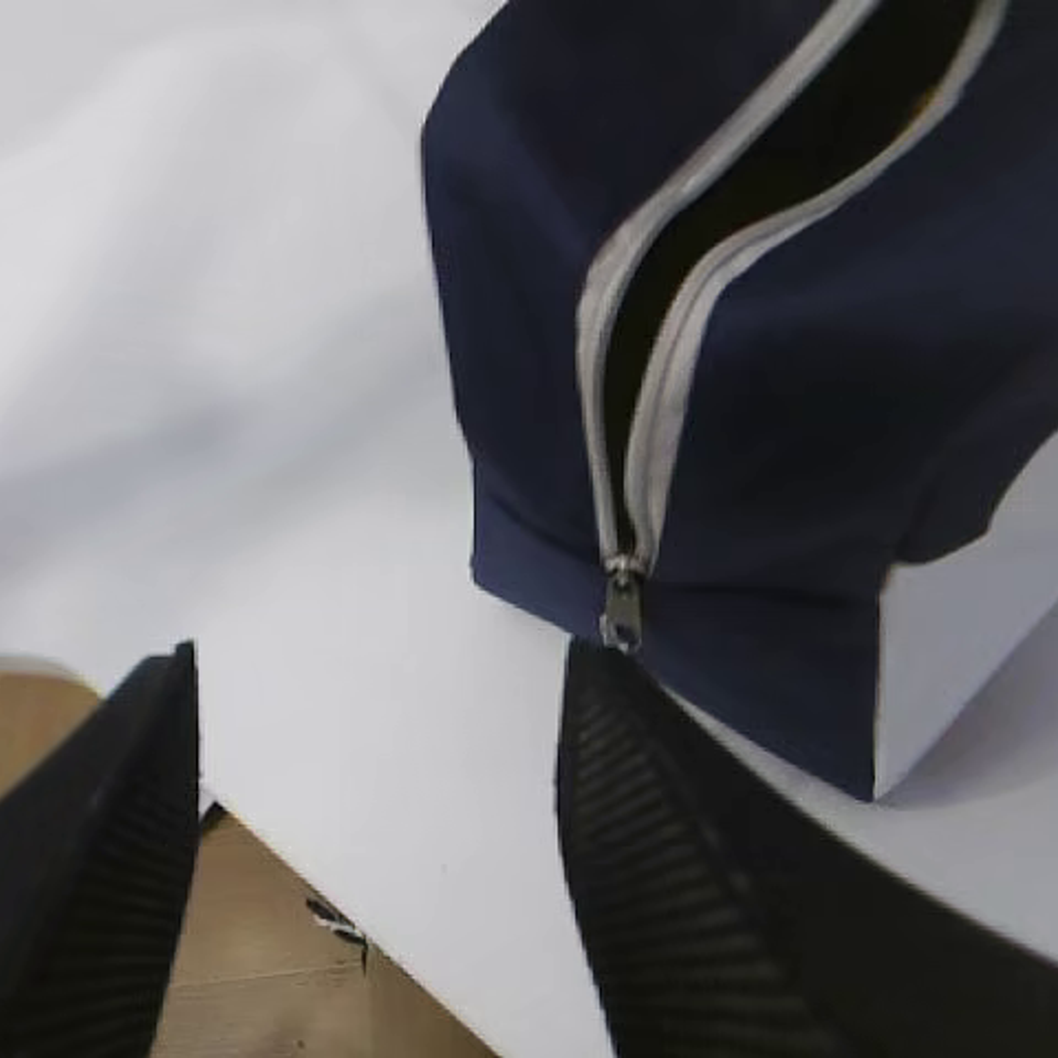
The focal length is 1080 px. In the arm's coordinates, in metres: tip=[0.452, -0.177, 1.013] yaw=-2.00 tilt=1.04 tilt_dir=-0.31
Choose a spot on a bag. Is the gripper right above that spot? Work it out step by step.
Bag: pixel (759, 243)
Where the gripper would land: (517, 1018)
Offset right in the picture ≈ 0.064 m
Offset up in the picture ≈ 0.092 m
Picture right, in the arm's axes = (cos(yaw), sin(yaw)) = (cos(-2.00), sin(-2.00)) = (-0.416, -0.909)
Picture up, in the arm's axes = (-sin(yaw), cos(yaw)) = (0.909, -0.416)
Move = offset right × picture right + offset up × picture up = 0.064 × (-0.416, -0.909) + 0.092 × (0.909, -0.416) = (0.057, -0.096) m
Target = tip + move = (0.452, -0.177) + (0.057, -0.096) = (0.509, -0.273) m
Length of the move = √(0.057² + (-0.096)²) = 0.112 m
Lined up (within 0.02 m)? 0.112 ≥ 0.02, so no
